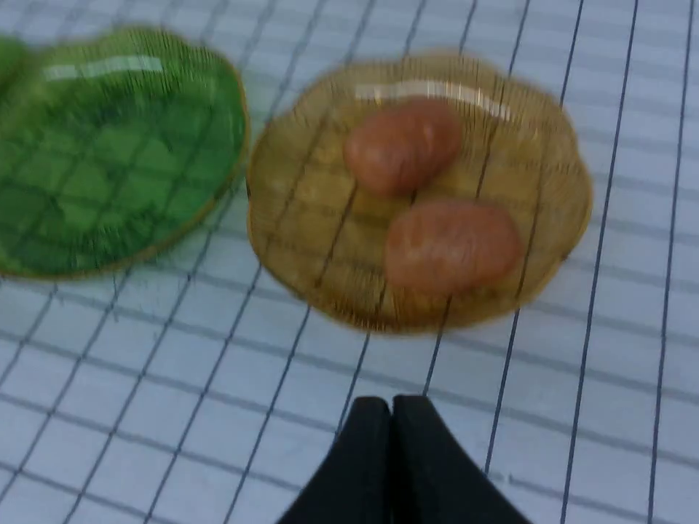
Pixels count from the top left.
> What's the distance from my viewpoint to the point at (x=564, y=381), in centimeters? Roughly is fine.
43 centimeters.
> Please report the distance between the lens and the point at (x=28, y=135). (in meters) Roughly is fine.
0.60 meters.
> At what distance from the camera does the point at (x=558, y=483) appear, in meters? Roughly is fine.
0.40 meters.
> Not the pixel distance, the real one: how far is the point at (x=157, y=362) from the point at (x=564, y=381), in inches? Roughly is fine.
11 inches.
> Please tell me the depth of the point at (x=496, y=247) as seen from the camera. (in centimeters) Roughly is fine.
43 centimeters.
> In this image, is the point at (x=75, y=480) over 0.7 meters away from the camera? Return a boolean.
False
